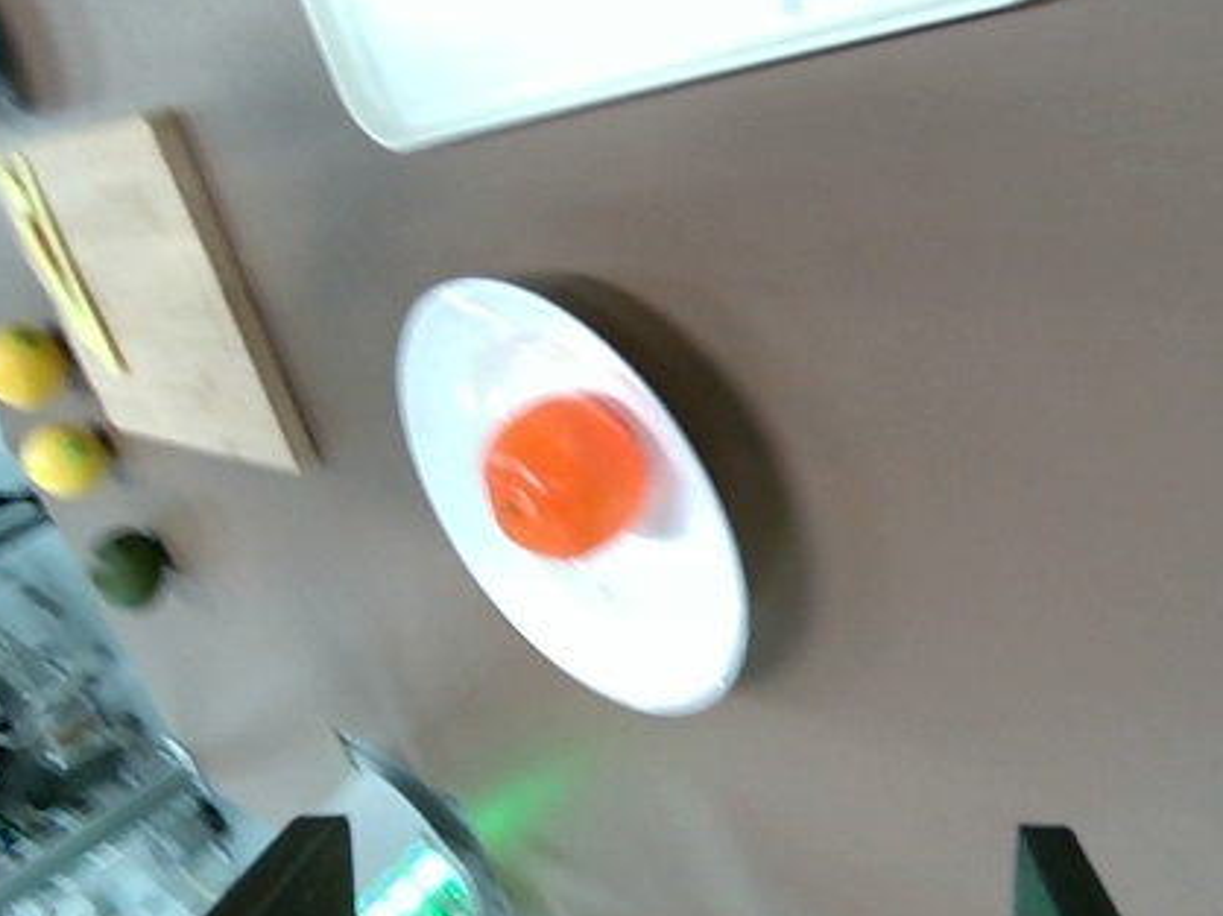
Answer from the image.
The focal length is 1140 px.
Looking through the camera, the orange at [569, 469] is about 47 cm away.
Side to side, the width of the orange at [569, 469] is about 7 cm.
